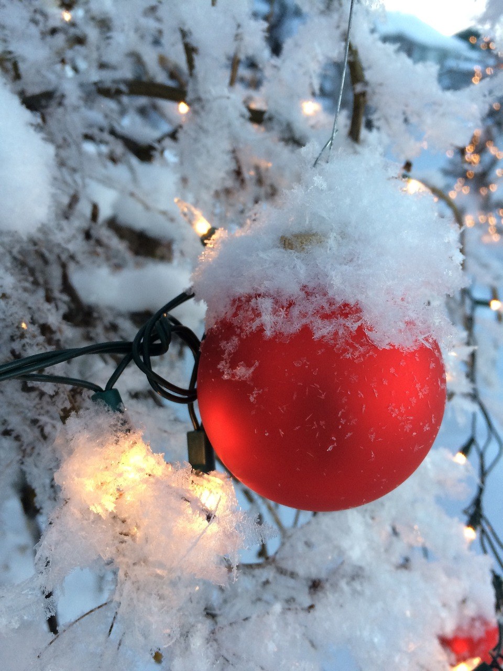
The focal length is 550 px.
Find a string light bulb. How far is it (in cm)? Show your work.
Position in the image: (196, 220)
Endpoints: (176, 198), (210, 237)
Size in pixels = √((210 − 176)² + (237 − 198)²) = 52 px
True size ≈ 2.1 cm
Depth = focal length × true size ÷ size in pixels = 550 × 2.1 ÷ 52 = 22.2 cm
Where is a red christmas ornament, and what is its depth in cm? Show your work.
Position in the image: (318, 410)
Endpoints: (197, 388), (436, 430)
Size in pixels = √((436 − 197)² + (430 − 388)²) = 243 px
True size ≈ 6.2 cm
Depth = focal length × true size ÷ size in pixels = 550 × 6.2 ÷ 243 = 14.0 cm
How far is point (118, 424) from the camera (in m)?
0.17
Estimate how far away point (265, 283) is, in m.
0.14
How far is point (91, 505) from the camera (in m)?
0.16
